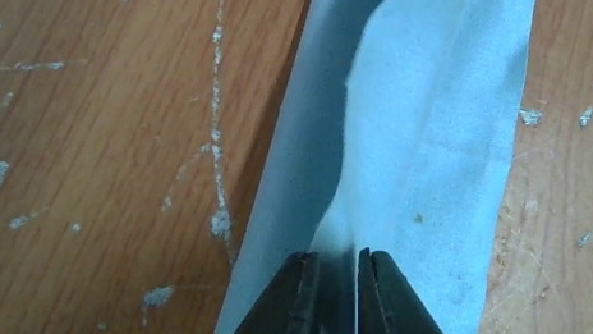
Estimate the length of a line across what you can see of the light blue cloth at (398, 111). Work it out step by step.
Actual size ~ 6.2 cm
Opposite edges: (289, 80), (512, 145)
Size in pixels = sqrt((512 - 289)**2 + (145 - 80)**2) = 232 px
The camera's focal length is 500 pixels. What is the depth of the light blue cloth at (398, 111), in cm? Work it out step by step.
Distance from the camera = focal length * actual size / size in pixels = 500 * 6.2 / 232 = 13.4 cm
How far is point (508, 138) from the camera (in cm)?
13.3
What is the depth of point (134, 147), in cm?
11.9
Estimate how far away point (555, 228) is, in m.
0.130
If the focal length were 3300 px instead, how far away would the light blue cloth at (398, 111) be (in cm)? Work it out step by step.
Distance from the camera = focal length * actual size / size in pixels = 3300 * 6.2 / 232 = 88.2 cm
